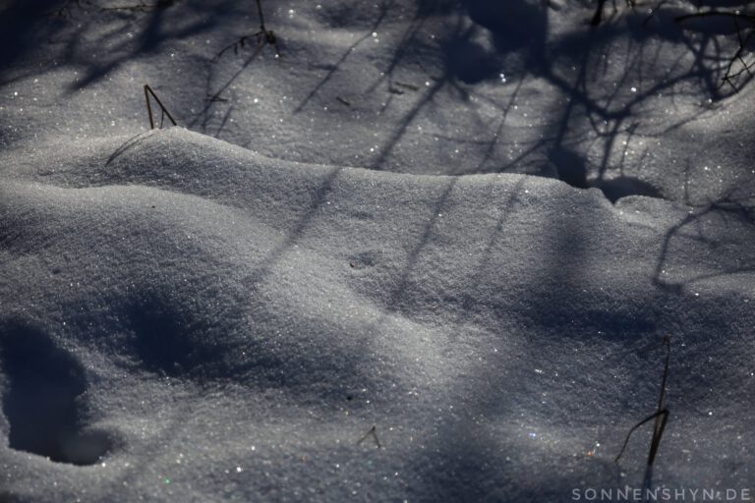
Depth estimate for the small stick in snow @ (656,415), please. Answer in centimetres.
It's about 104.5 centimetres away.
